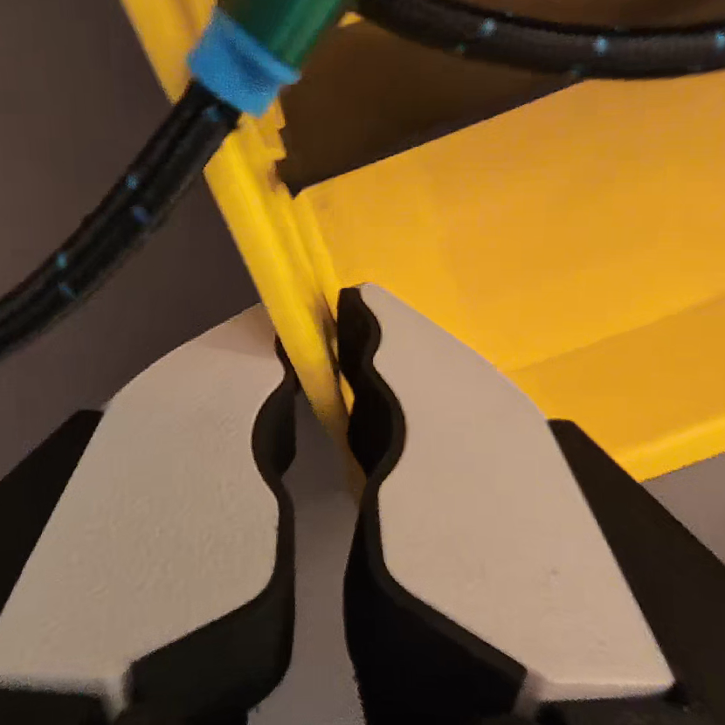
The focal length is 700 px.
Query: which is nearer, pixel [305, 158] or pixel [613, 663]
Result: Pixel [613, 663]
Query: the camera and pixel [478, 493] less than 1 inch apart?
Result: No
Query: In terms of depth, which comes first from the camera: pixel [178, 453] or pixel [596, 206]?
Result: Pixel [178, 453]
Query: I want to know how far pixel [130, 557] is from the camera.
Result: 2.9 inches
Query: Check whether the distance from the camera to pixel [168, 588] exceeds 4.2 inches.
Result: No
